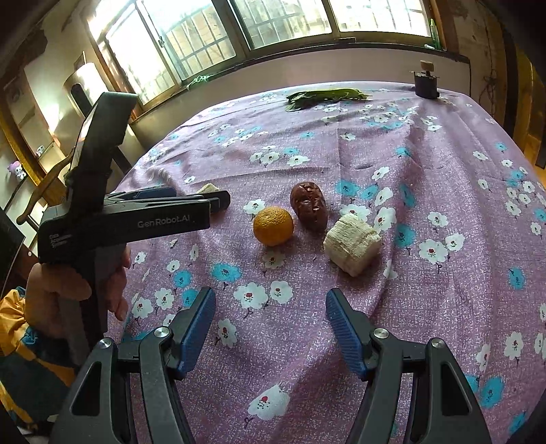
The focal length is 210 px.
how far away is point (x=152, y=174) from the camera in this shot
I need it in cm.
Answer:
40.2 centimetres.
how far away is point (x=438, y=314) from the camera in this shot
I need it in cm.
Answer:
9.7 centimetres.
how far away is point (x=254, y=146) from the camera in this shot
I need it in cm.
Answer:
31.5 centimetres.
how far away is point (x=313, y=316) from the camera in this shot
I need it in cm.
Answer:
13.1 centimetres.
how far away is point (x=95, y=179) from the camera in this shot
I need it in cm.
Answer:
8.8 centimetres.
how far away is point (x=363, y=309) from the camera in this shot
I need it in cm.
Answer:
10.9 centimetres.
